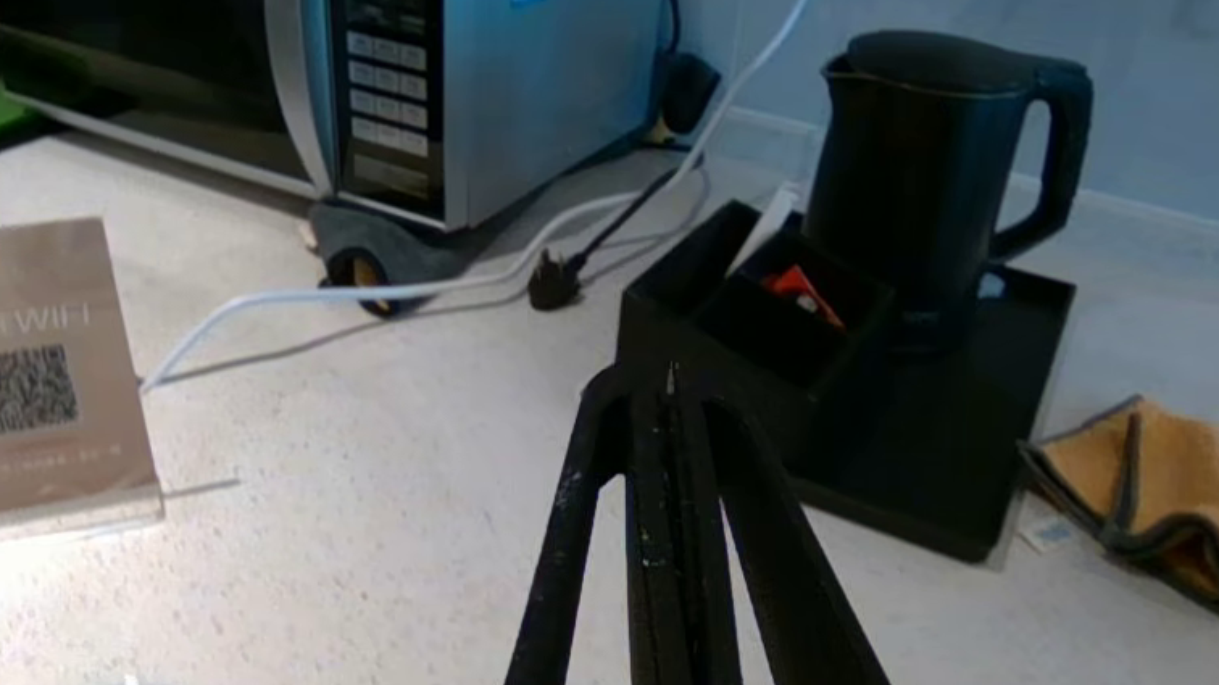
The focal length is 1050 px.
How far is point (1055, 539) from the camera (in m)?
0.573
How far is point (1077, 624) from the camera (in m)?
0.523
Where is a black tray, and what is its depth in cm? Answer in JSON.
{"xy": [895, 423], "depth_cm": 64.4}
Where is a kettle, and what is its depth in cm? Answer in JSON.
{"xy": [931, 92], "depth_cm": 60.9}
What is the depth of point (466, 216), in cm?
76.3
